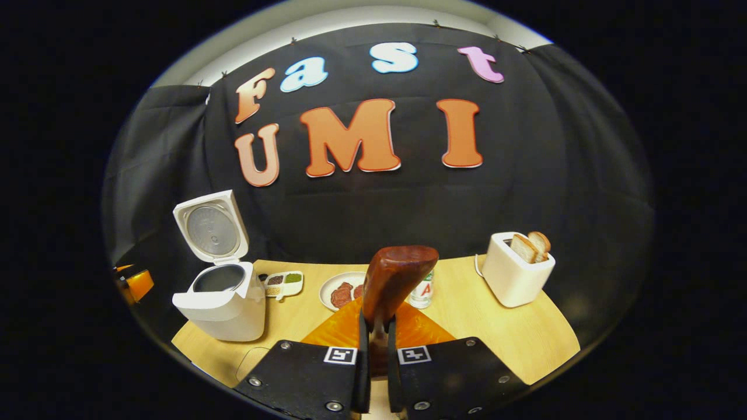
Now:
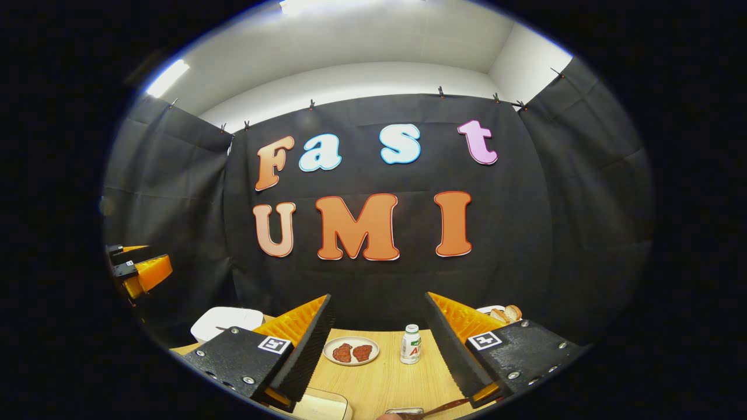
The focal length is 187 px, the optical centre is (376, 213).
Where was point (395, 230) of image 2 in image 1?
[393, 135]
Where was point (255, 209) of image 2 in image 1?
[237, 142]
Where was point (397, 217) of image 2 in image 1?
[395, 122]
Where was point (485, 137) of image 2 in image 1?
[489, 61]
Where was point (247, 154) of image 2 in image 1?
[226, 97]
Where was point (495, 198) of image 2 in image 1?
[504, 113]
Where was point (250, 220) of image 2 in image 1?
[233, 156]
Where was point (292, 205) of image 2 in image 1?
[274, 126]
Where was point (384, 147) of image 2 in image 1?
[376, 60]
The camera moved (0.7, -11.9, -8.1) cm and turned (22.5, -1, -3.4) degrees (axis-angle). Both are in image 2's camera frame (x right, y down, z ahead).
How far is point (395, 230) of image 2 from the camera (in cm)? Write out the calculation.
In image 1: (393, 135)
Lens distortion: too large to triangulate
Estimated depth: about 75.8 cm
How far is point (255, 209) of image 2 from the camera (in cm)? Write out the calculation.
In image 1: (237, 142)
Lens distortion: too large to triangulate
Estimated depth: about 82.5 cm
